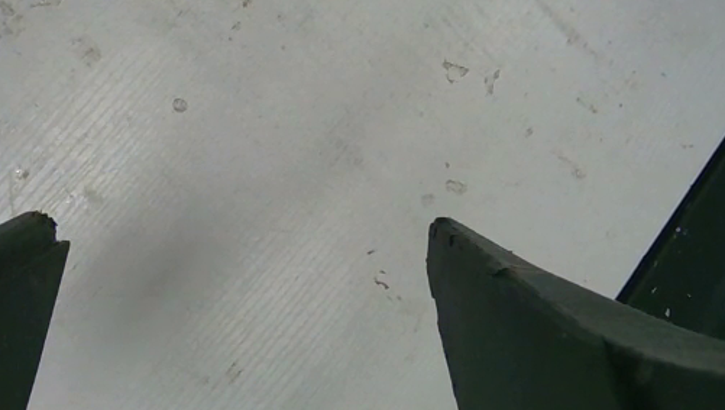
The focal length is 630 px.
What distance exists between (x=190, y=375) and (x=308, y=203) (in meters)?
0.10

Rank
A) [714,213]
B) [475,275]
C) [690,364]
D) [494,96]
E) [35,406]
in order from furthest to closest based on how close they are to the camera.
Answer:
[714,213], [494,96], [35,406], [475,275], [690,364]

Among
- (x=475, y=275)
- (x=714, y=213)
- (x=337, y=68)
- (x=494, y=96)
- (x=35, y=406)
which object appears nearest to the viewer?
(x=475, y=275)

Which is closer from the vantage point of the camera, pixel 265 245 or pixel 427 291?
pixel 265 245

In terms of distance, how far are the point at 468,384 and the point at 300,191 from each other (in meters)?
0.19

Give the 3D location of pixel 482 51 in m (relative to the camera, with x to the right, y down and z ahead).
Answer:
(0.062, -0.081, 0.339)

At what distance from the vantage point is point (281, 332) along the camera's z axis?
0.990 ft

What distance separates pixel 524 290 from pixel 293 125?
0.22 meters

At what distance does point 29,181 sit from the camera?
0.858ft

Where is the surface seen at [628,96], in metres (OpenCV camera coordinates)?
(0.145, -0.061, 0.369)

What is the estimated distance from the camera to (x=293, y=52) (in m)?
0.30

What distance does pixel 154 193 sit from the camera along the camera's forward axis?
281mm

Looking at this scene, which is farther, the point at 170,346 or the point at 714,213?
the point at 714,213

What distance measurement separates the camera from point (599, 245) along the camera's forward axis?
36.1cm

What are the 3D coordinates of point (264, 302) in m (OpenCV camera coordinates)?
(-0.047, 0.046, 0.299)

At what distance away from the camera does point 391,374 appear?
1.051 ft

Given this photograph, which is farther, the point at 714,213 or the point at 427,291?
the point at 714,213

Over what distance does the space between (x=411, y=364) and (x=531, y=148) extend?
0.13 m

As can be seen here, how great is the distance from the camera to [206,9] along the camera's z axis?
0.948ft

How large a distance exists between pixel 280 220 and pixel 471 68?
5.09 inches

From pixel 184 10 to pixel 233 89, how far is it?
0.04 m

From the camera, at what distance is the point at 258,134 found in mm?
298

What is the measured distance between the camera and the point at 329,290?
31.0 cm
